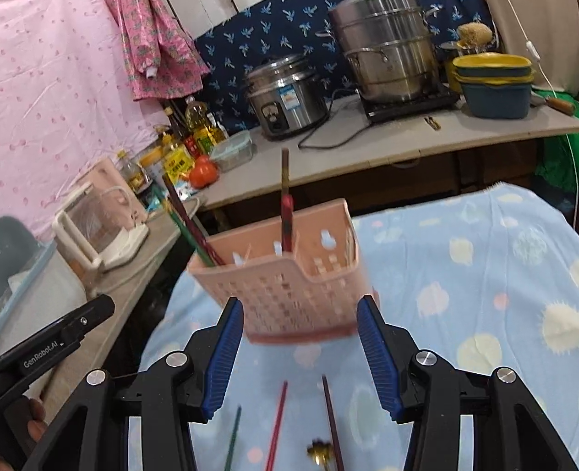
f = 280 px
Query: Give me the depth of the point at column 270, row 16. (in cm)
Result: 86.3
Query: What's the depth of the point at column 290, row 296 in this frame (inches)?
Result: 11.6
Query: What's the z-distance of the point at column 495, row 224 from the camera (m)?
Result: 0.317
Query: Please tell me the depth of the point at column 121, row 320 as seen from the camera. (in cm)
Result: 45.8
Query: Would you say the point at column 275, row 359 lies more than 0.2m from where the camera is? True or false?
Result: True.
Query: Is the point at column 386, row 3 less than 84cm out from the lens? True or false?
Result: True.
